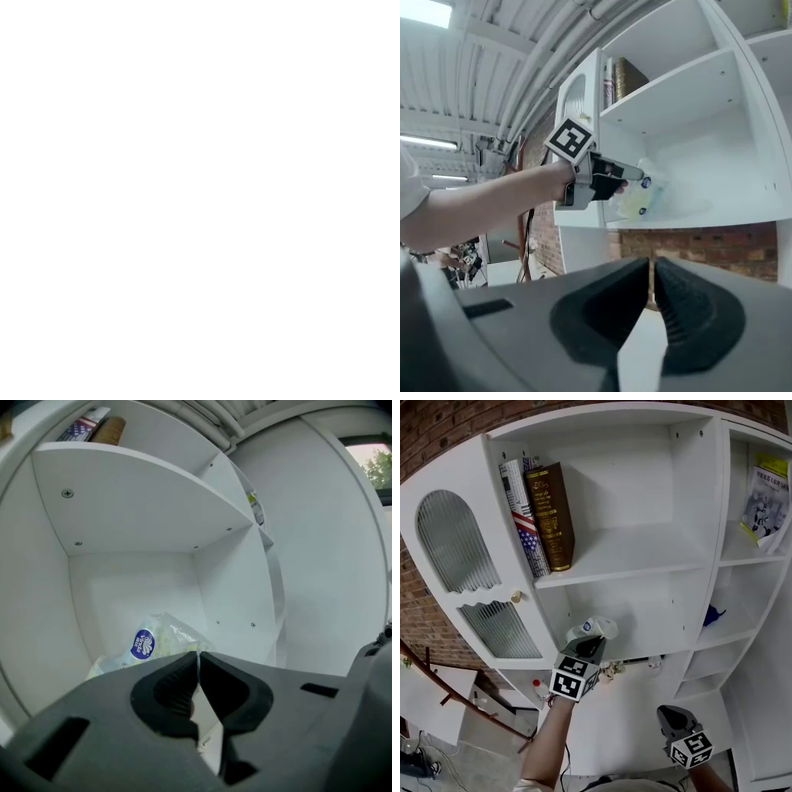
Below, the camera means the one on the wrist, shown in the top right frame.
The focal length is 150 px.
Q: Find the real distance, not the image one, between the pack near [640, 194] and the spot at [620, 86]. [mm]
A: My estimate is 356 millimeters.
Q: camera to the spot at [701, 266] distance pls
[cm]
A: 7.6 centimeters, roughly.
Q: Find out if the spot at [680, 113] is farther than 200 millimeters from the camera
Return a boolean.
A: true
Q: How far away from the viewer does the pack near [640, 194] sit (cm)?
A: About 33.2 centimeters.
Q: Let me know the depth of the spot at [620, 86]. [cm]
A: It's roughly 42.2 centimeters from the lens.
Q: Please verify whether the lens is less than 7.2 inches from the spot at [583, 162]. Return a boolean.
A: false
